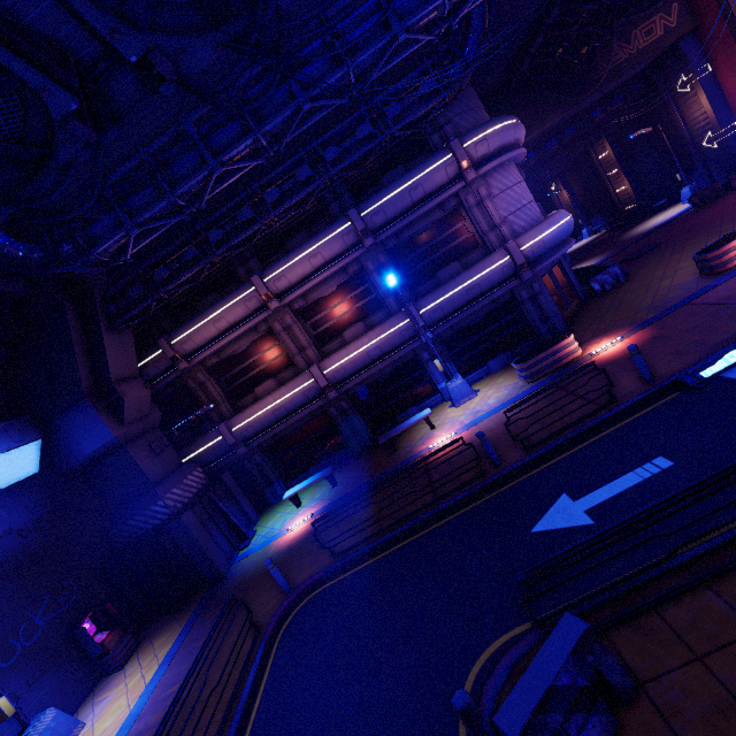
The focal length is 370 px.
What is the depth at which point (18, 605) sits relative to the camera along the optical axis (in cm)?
1109

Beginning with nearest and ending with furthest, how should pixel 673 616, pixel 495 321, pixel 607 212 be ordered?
pixel 673 616 → pixel 495 321 → pixel 607 212

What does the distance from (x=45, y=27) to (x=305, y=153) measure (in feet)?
23.6

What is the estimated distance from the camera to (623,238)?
91.2ft

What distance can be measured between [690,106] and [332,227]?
25753 mm

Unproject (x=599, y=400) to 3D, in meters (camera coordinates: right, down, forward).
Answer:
(6.24, 0.88, 9.91)

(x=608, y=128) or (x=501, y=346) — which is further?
(x=608, y=128)

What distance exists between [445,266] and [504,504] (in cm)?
1105

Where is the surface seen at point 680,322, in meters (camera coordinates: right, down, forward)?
(9.54, -1.39, 11.24)

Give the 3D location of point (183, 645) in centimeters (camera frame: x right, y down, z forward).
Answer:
(-543, 818, 1084)

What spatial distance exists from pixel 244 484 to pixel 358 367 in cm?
861

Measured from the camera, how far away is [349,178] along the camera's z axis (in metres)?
16.2

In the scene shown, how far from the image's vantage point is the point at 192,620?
11.9m

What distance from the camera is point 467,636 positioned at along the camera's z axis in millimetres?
6172

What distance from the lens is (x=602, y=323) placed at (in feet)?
48.6

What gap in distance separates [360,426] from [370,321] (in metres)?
4.95

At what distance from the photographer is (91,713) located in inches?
408

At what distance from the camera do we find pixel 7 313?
12.0 m

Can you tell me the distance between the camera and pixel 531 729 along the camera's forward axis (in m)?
3.73

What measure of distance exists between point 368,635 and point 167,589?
389 inches

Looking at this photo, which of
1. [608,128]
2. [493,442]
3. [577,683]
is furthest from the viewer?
[608,128]

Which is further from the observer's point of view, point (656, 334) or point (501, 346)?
point (501, 346)

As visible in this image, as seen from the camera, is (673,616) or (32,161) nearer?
(673,616)
